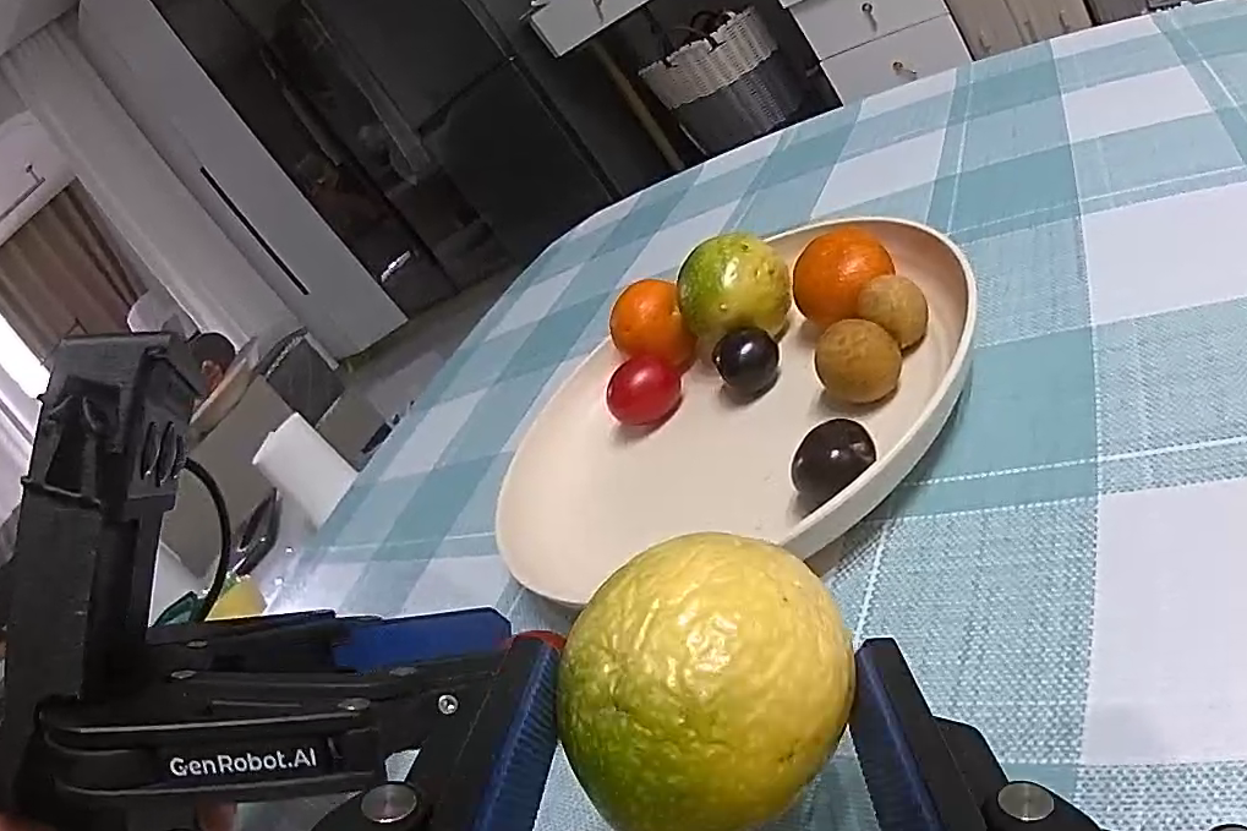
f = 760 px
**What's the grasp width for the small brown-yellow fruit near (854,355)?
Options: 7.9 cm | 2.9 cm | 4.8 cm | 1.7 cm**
2.9 cm

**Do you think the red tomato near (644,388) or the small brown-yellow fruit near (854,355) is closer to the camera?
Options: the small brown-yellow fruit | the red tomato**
the small brown-yellow fruit

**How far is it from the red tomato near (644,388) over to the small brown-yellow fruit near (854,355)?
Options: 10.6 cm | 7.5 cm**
10.6 cm

